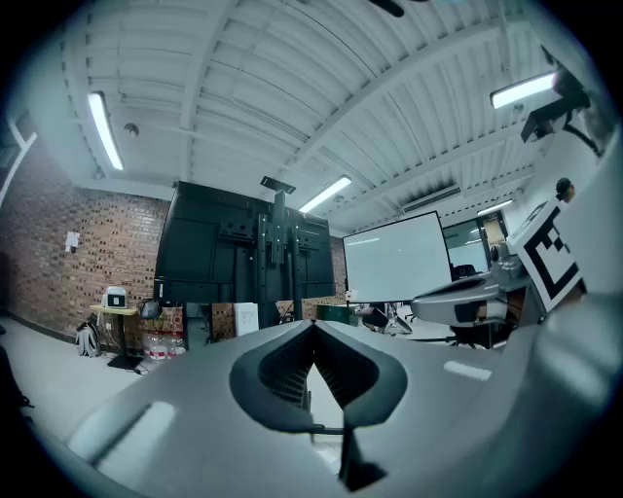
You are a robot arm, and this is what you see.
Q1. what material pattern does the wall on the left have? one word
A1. Brick

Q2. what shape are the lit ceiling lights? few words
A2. long thin bars

Q3. i need the depth for the big dark screen at pixel (243,258)
A3. about 77 cm

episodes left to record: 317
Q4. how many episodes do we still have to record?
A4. There are 317 episodes left to record.

Q5. What's the range from the camera to point (381,273)?
A5. about 157 cm

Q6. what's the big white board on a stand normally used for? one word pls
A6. Writing

